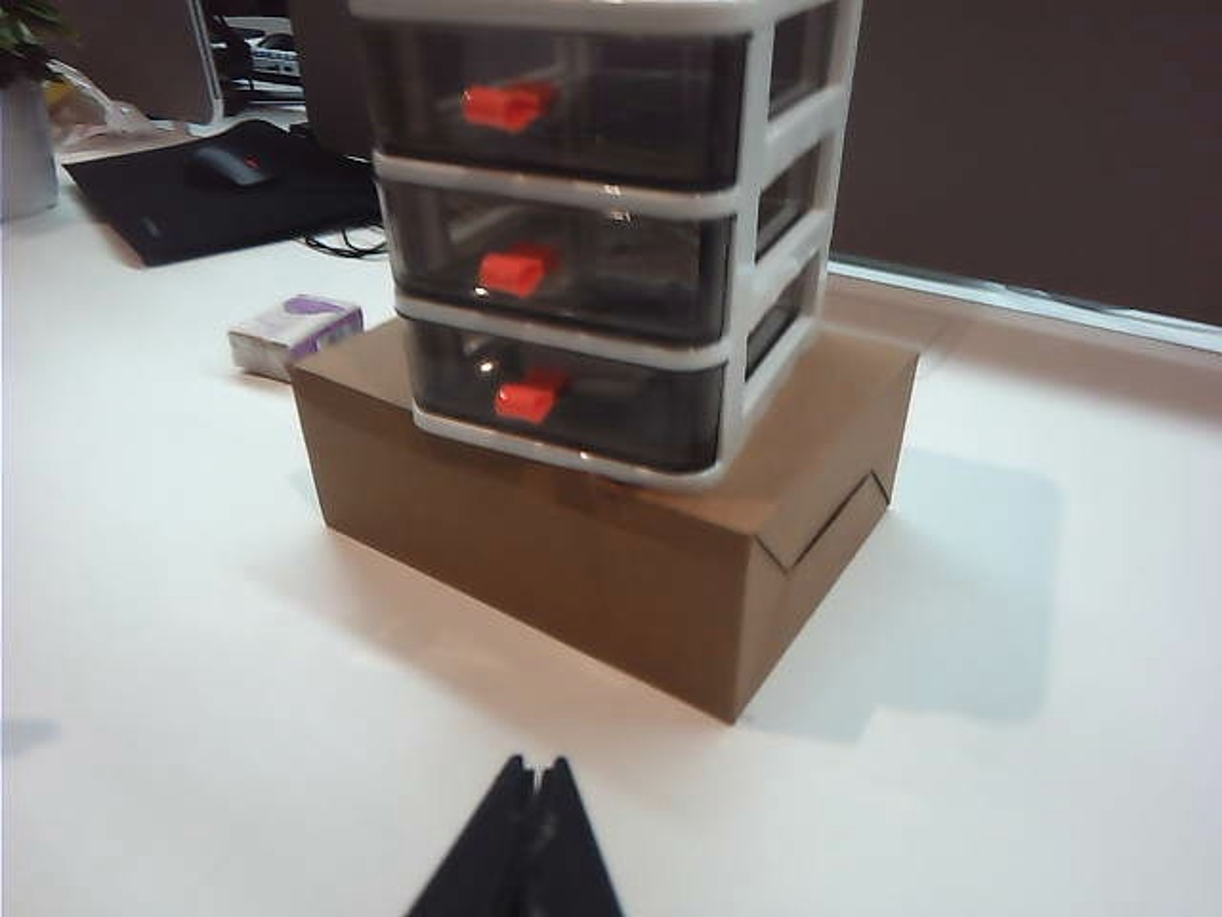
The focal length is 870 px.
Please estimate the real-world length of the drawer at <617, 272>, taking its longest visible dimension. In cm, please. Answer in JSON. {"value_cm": 11.5}
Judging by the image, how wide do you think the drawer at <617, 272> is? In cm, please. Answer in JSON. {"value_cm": 3.8}
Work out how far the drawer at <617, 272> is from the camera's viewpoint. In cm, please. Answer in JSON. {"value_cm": 27.2}
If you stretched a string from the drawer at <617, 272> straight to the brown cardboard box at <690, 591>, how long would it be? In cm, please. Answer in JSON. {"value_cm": 11.6}
